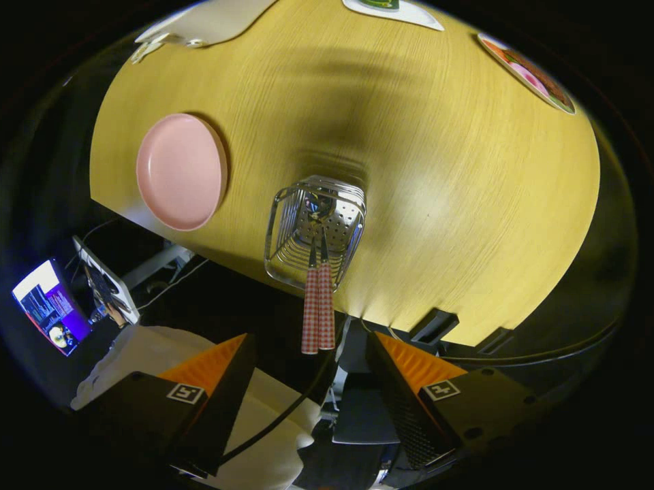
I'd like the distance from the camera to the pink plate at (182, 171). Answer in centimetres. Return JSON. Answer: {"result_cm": 28.1}
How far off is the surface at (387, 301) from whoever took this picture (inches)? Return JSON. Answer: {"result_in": 12.6}
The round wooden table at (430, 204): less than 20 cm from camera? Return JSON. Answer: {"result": false}
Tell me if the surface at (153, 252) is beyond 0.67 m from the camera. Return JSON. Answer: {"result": true}
